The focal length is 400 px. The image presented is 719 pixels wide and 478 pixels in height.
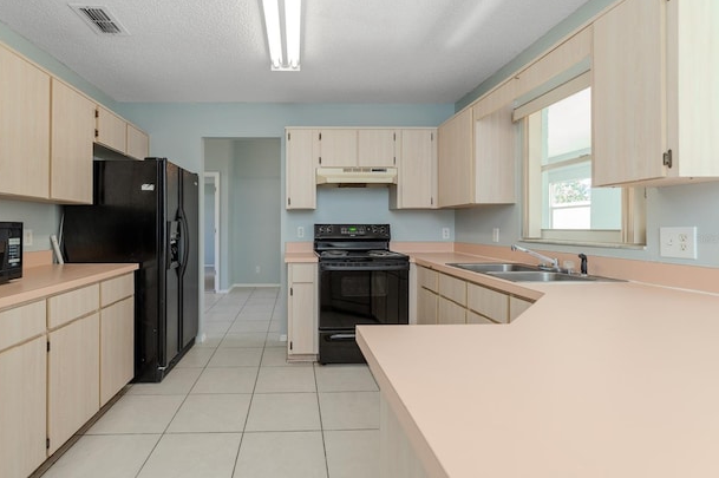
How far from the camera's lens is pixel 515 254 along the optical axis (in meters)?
2.98

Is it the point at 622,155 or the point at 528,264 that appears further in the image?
the point at 528,264

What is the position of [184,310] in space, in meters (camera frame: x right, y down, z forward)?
(-1.48, 0.61, 3.39)

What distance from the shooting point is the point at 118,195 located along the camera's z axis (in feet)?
9.52

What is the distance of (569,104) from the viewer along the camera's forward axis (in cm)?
260

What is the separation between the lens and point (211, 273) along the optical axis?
9193 mm

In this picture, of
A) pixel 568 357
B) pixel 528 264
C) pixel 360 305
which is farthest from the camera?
pixel 360 305

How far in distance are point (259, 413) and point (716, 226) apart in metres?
2.42

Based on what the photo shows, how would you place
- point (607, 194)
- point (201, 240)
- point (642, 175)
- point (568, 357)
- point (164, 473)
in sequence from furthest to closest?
point (201, 240) → point (607, 194) → point (164, 473) → point (642, 175) → point (568, 357)

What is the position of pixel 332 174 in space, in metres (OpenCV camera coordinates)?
(-0.25, -0.59, 3.60)

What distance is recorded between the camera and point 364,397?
2.64 m

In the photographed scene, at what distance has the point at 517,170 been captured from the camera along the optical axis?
3033mm

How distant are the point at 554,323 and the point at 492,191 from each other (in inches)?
82.1

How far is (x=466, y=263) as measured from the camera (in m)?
2.86

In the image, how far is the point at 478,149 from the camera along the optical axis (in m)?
3.00

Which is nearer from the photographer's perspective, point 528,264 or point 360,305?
point 528,264

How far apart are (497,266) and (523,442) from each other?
98.1 inches

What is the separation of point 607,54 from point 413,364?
1.67 m

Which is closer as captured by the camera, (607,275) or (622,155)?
(622,155)

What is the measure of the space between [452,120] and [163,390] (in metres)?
3.03

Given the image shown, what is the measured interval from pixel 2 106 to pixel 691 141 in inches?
115

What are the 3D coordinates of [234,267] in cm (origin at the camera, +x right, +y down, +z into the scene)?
(-215, 49, 686)

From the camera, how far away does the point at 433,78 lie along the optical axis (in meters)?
3.36
